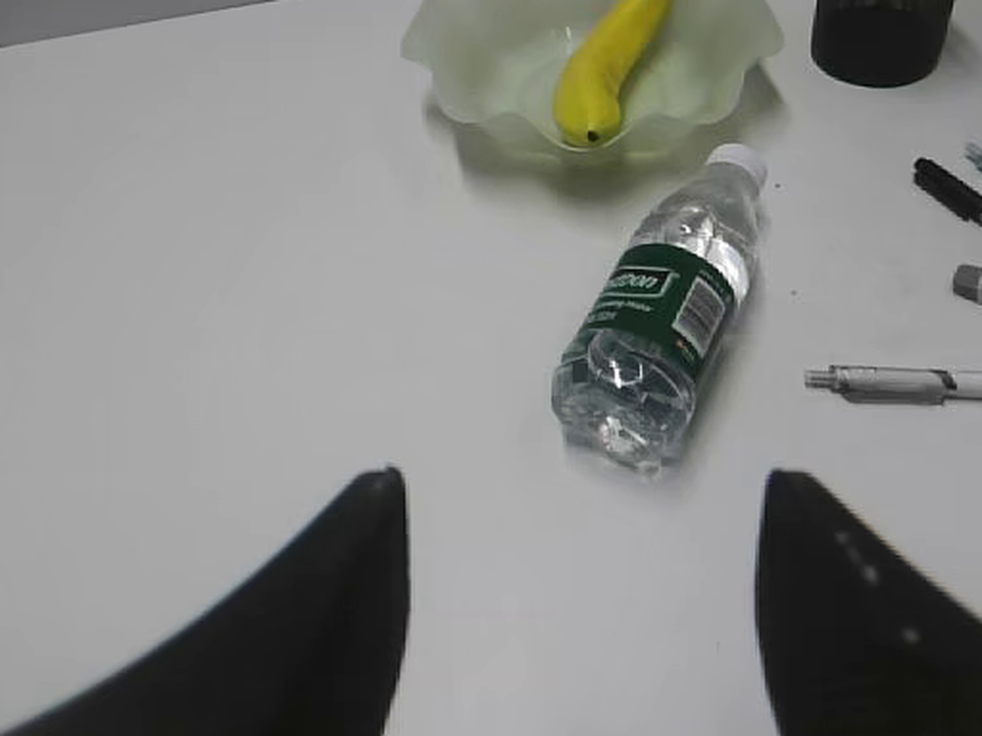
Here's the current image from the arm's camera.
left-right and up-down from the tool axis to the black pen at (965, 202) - 0.203m right; 0.061m down
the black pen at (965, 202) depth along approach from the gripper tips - 0.371m
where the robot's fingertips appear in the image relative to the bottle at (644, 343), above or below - below
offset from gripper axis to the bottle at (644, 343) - 0.030m right; 0.083m down
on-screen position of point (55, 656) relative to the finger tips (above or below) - below
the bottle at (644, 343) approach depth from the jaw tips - 0.245m
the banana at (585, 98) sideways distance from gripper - 0.009m right
